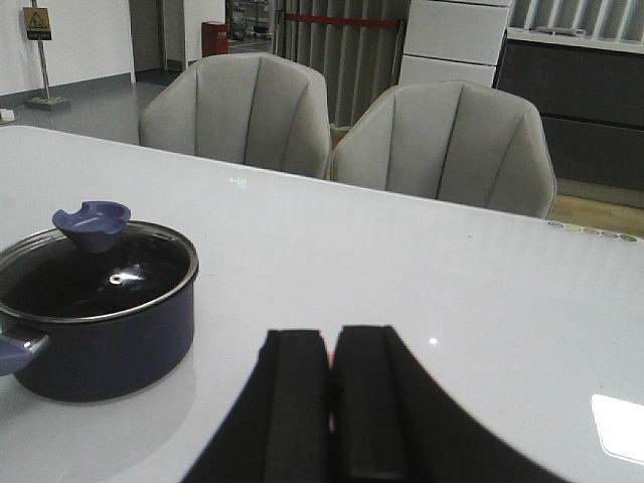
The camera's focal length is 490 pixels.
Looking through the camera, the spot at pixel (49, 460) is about 37 centimeters away.
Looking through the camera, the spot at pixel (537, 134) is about 102 centimeters away.
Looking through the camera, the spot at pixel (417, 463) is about 7 centimeters away.
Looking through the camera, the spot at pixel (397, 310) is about 58 centimeters away.
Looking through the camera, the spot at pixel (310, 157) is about 112 centimeters away.
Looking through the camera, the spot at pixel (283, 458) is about 7 centimeters away.
